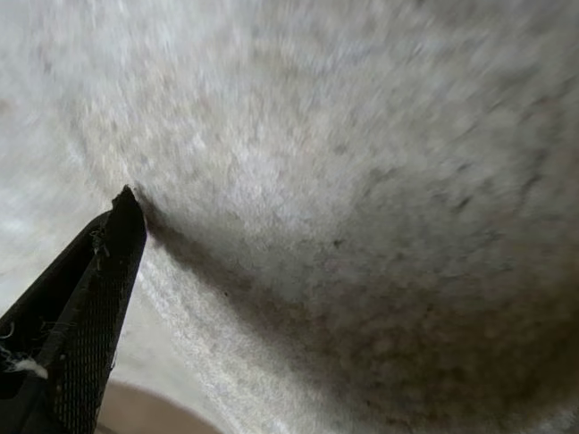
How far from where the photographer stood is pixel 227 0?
13.0 cm

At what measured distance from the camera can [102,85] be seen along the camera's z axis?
165mm

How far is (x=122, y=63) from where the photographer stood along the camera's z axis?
16.1cm

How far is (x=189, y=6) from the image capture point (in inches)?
5.38

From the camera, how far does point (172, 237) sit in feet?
0.601
